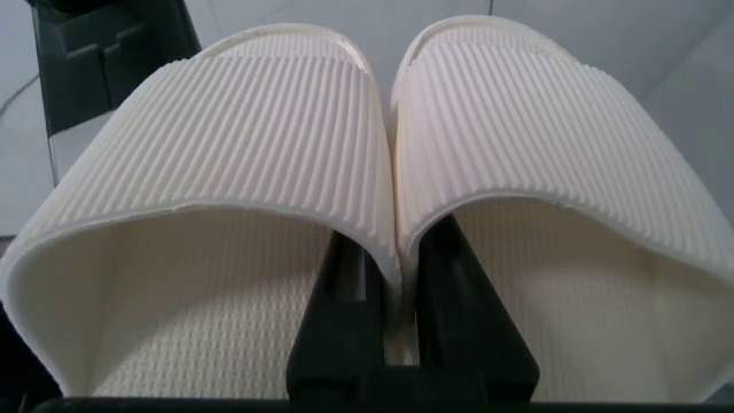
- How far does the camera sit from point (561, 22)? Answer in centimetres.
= 48.0
